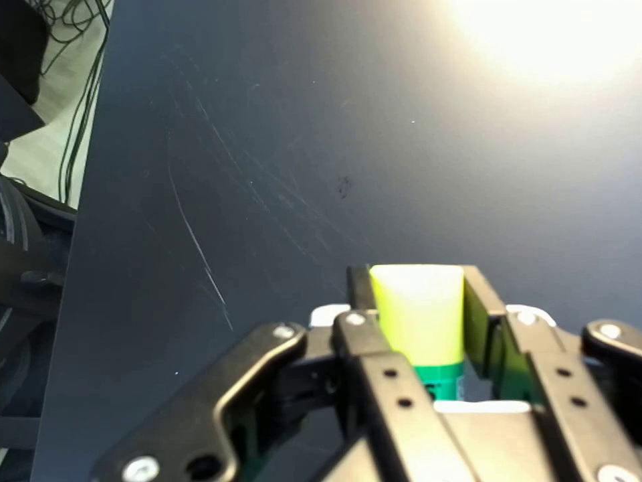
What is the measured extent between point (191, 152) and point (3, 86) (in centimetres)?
171.5

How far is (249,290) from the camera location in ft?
1.265

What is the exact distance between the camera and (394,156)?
15.38 inches

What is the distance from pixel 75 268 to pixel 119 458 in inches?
16.92

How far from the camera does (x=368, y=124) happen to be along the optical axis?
413mm

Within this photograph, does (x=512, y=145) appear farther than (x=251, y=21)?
No

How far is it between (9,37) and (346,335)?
7.793 feet

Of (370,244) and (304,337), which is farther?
(370,244)

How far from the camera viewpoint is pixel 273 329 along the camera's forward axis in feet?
0.390

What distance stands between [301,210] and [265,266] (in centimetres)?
5.4

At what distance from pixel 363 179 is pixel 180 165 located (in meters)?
0.186

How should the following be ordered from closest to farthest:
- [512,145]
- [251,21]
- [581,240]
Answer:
[581,240], [512,145], [251,21]

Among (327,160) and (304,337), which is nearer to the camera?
(304,337)

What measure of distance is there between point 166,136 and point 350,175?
0.209 metres

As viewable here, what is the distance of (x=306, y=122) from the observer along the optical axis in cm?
43.8

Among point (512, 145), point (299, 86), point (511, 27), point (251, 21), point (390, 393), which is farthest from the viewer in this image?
point (251, 21)

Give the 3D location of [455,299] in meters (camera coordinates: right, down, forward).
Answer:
(0.043, 0.019, 0.155)

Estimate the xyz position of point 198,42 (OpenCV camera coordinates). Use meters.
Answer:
(-0.134, -0.218, 0.541)

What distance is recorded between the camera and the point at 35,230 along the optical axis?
68.6cm

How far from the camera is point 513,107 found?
1.219ft

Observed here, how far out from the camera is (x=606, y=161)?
0.329 m

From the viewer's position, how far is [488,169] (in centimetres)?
35.8

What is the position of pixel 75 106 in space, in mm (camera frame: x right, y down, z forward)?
(-953, -522, 1925)
